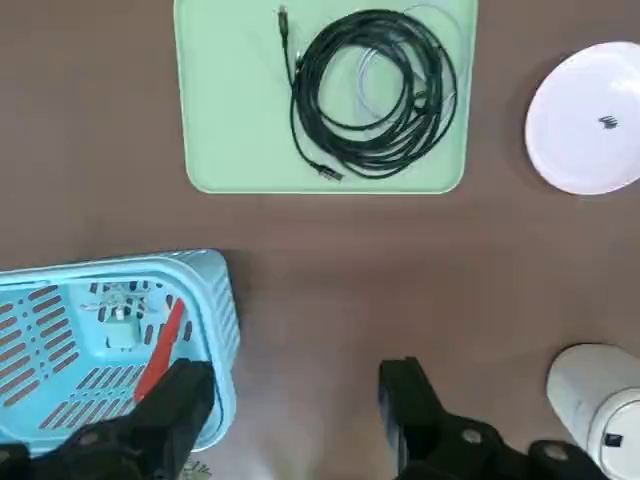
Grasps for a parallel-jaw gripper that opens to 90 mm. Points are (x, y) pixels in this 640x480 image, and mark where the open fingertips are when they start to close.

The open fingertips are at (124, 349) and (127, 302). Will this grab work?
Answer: No

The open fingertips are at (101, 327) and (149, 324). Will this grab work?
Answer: Yes

